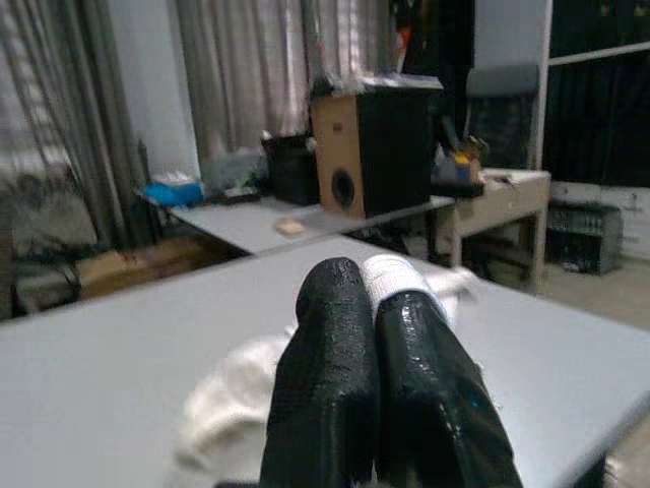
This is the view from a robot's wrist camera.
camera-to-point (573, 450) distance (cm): 35.0
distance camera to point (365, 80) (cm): 104.6
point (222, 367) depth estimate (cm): 41.0
